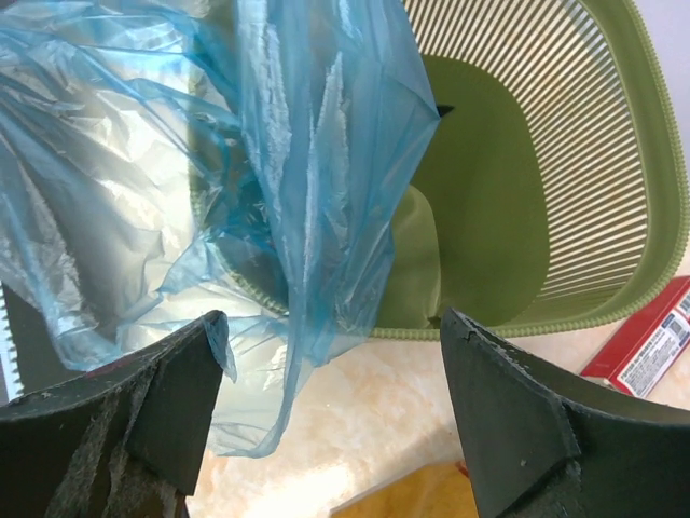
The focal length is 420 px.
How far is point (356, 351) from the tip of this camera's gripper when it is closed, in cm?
33.0

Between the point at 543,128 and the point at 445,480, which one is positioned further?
the point at 445,480

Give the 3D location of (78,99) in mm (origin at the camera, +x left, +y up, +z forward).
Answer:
(105, 64, 164)

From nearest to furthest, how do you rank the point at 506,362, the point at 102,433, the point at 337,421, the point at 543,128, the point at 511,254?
the point at 102,433 → the point at 506,362 → the point at 543,128 → the point at 511,254 → the point at 337,421

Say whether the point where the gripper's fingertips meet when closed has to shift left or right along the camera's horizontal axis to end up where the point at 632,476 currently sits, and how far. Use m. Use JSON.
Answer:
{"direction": "right", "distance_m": 0.042}

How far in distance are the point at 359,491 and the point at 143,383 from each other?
0.408 m

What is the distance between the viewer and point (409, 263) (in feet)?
1.593

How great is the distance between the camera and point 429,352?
0.479m

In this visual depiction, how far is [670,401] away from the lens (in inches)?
19.74

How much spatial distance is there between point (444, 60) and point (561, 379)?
0.337 metres

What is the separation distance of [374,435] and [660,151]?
35.7 cm

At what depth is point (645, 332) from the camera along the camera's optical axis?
1.546 feet

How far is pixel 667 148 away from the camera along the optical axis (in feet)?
0.722

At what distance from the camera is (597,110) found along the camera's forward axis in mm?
260

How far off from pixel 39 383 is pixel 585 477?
0.493 metres

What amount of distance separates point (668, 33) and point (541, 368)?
68.8 cm

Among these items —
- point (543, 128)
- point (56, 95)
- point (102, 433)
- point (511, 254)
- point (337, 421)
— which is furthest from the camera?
point (337, 421)

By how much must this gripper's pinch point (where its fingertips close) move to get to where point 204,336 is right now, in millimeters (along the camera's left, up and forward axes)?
(37, -1, -28)

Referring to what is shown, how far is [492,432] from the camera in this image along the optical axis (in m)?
0.100

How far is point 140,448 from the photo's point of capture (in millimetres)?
82

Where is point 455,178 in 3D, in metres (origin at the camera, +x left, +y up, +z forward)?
(-0.110, 0.083, 0.420)

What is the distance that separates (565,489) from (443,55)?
14.13 inches

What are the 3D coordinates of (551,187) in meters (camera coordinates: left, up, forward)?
(-0.150, 0.055, 0.306)

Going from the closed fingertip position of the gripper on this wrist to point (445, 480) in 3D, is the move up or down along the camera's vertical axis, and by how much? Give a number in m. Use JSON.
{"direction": "down", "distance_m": 0.172}

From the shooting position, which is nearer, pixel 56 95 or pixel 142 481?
pixel 142 481

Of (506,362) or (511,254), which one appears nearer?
(506,362)

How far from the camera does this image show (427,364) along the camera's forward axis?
47.5 cm
